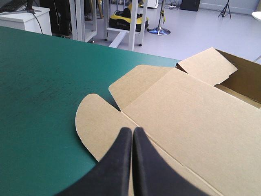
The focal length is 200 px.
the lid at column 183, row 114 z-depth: 38.3 centimetres
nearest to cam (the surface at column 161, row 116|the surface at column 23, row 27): the surface at column 161, row 116
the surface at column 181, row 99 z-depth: 41.0 centimetres
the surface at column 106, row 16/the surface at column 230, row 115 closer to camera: the surface at column 230, row 115
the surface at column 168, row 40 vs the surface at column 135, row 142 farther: the surface at column 168, row 40
